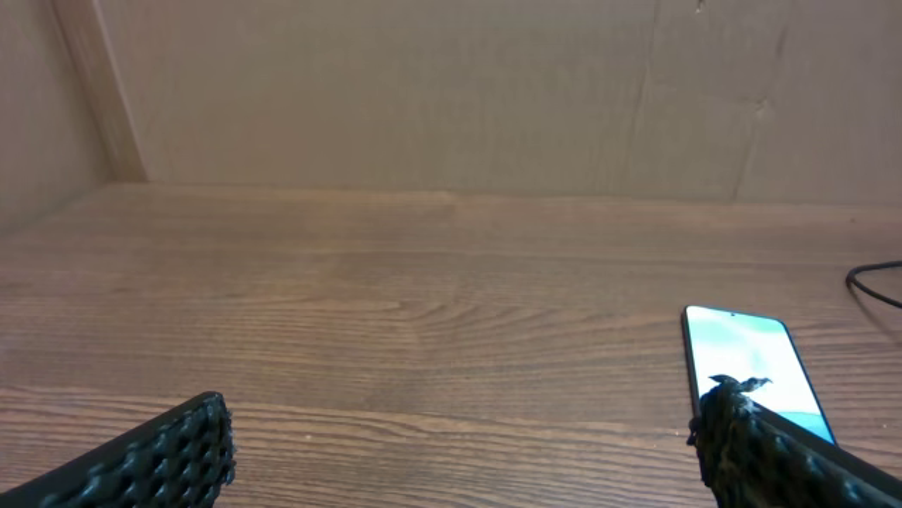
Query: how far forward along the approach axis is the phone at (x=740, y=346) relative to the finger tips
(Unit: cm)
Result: approx. 20.8 centimeters
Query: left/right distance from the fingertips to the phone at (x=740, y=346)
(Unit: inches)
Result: 8.6 inches right
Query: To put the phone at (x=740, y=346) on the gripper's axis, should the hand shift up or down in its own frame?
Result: down
